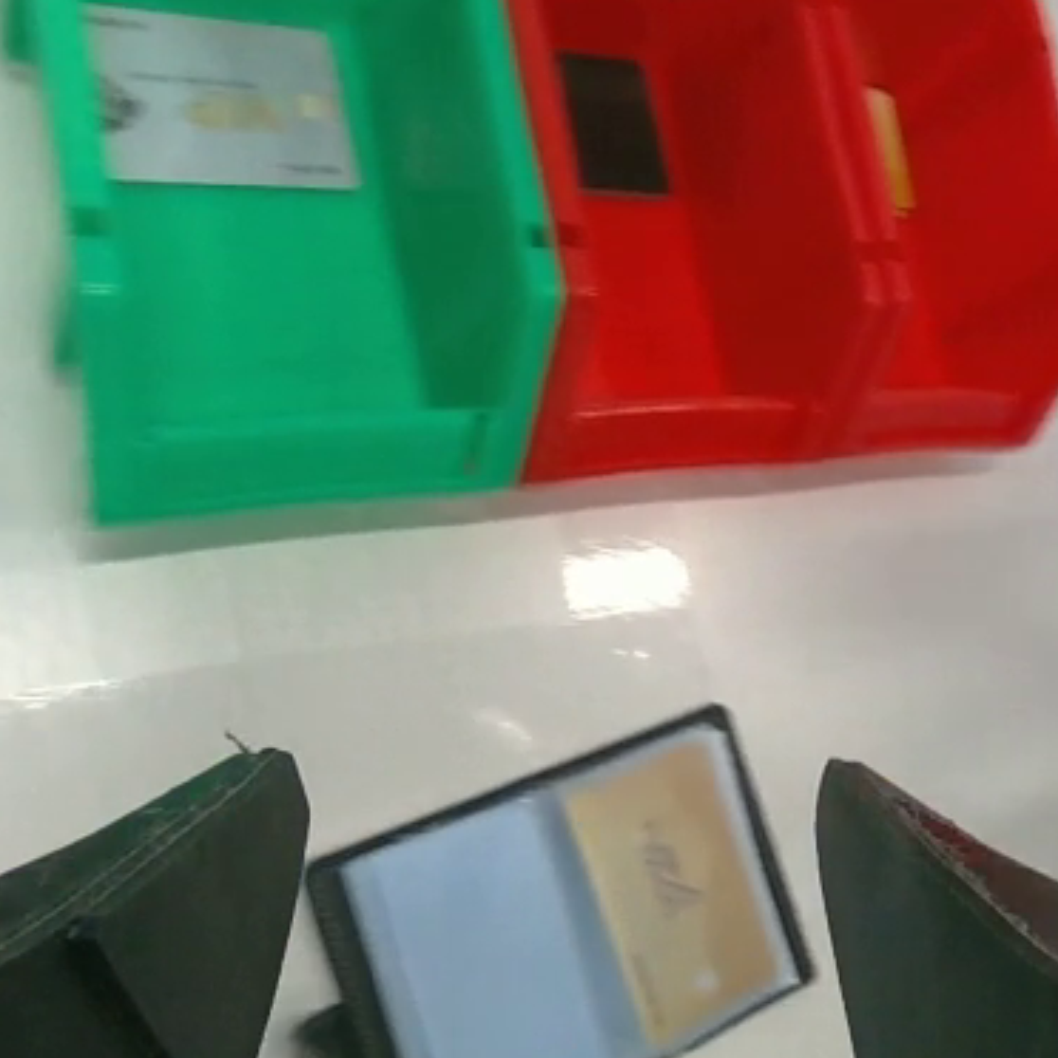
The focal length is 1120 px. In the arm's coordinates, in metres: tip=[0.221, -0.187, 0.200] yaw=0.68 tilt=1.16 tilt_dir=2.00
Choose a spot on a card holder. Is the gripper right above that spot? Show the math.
Card holder: pixel (550, 937)
Going straight down, the gripper lands at: (238, 823)
Error right in the image ~ 0.095 m
Error up in the image ~ -0.032 m
Image right, in the arm's axes = (cos(yaw), sin(yaw)) = (cos(0.68), sin(0.68)) = (0.778, 0.629)
Image up, in the arm's axes = (-sin(yaw), cos(yaw)) = (-0.629, 0.778)
Move = error right * image right + error up * image up = 0.095 * (0.778, 0.629) + (-0.032) * (-0.629, 0.778) = (0.094, 0.035) m
Goal = tip + move = (0.221, -0.187) + (0.094, 0.035) = (0.315, -0.152) m
Distance to move = sqrt(0.094**2 + 0.035**2) = 0.100 m
Lined up (within 0.02 m)? 0.100 >= 0.02, so no
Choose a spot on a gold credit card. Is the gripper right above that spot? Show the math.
Gold credit card: pixel (675, 880)
Going straight down, the gripper lands at: (238, 823)
Error right in the image ~ 0.140 m
Error up in the image ~ -0.014 m
Image right, in the arm's axes = (cos(yaw), sin(yaw)) = (cos(0.68), sin(0.68)) = (0.778, 0.629)
Image up, in the arm's axes = (-sin(yaw), cos(yaw)) = (-0.629, 0.778)
Move = error right * image right + error up * image up = 0.140 * (0.778, 0.629) + (-0.014) * (-0.629, 0.778) = (0.118, 0.077) m
Goal = tip + move = (0.221, -0.187) + (0.118, 0.077) = (0.339, -0.110) m
Distance to move = sqrt(0.118**2 + 0.077**2) = 0.141 m
Lined up (within 0.02 m)? 0.141 >= 0.02, so no
